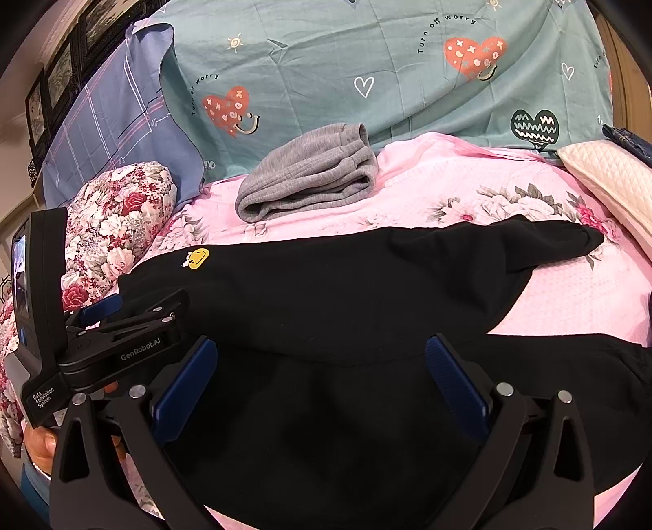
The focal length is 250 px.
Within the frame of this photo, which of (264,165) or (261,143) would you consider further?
(261,143)

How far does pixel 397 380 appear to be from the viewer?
0.162 m

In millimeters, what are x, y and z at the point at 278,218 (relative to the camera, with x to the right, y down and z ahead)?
(-68, -75, 379)

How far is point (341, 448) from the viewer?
0.131 meters

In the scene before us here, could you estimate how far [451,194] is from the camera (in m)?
0.336

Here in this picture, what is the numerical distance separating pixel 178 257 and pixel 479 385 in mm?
425

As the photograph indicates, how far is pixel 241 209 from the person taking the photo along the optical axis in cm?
38.3

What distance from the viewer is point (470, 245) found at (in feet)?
0.683

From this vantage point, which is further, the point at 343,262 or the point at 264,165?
the point at 264,165

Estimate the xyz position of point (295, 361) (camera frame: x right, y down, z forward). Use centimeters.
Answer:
(-2.2, 7.6, 19.2)

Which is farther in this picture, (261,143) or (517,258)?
(261,143)

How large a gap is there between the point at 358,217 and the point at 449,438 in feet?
0.964

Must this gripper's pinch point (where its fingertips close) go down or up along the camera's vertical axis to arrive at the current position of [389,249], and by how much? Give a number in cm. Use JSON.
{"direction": "up", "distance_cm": 5.6}

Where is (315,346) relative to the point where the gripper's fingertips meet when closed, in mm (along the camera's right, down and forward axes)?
(-6, 28, 70)

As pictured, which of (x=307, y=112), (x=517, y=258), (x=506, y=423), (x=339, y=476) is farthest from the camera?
(x=307, y=112)

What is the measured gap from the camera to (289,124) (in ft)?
1.658

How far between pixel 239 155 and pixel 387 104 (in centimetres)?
40.7

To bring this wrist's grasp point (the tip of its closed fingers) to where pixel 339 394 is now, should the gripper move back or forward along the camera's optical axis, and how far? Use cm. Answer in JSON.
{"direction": "forward", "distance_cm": 3.4}

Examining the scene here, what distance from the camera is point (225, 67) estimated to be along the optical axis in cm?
41.2

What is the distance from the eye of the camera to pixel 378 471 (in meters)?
0.114

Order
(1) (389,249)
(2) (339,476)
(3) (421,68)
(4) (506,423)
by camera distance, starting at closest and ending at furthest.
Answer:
(4) (506,423) < (2) (339,476) < (1) (389,249) < (3) (421,68)

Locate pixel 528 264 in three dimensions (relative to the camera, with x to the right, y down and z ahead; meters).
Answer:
(0.211, -0.003, 0.192)

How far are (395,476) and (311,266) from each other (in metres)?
0.227

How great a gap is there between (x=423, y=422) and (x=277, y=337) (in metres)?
0.140

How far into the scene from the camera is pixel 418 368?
6.50 inches

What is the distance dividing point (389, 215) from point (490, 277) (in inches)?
7.00

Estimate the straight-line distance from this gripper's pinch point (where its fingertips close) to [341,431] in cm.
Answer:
7.4
